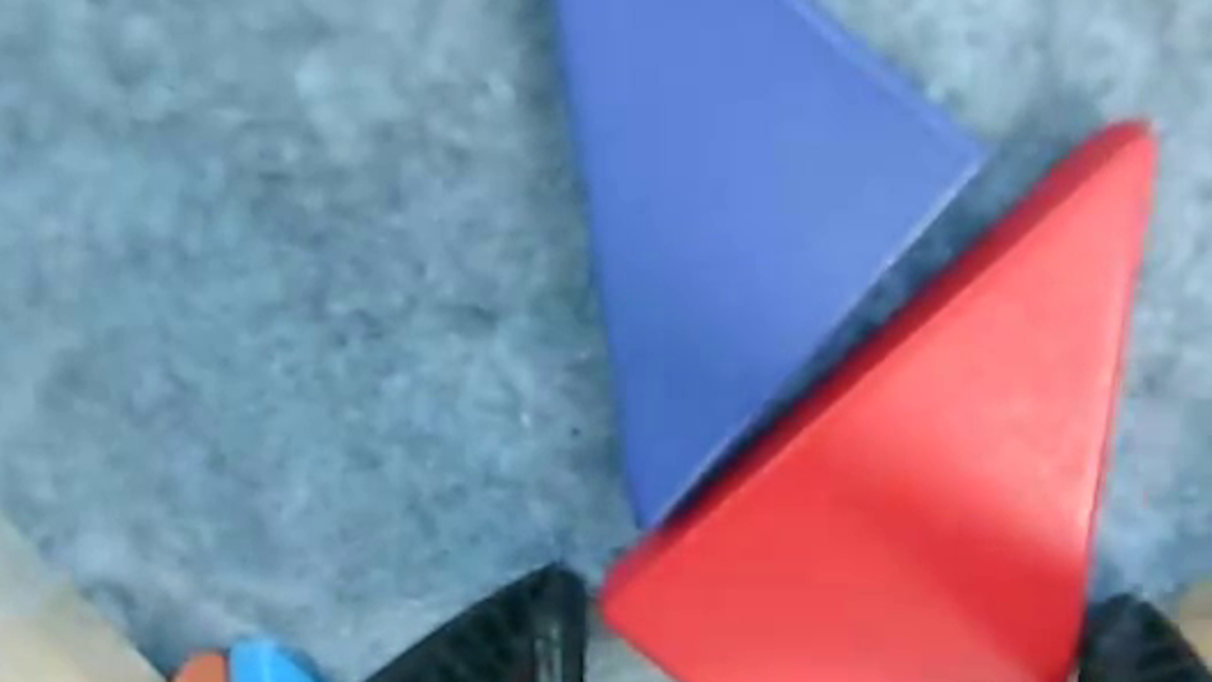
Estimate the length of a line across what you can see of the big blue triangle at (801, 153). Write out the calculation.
Physical span ≈ 3.2 cm
Edges: (585, 187), (965, 128)
Span in the image = √((965 − 585)² + (187 − 128)²) = 385 px
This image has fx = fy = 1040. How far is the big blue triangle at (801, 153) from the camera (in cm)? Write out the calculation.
Distance = focal length × physical span / span in the image = 1040 × 3.2 / 385 = 8.6 cm
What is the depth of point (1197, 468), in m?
0.106
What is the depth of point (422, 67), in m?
0.094
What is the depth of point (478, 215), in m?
0.099
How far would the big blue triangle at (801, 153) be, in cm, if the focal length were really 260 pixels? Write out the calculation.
Distance = focal length × physical span / span in the image = 260 × 3.2 / 385 = 2.2 cm
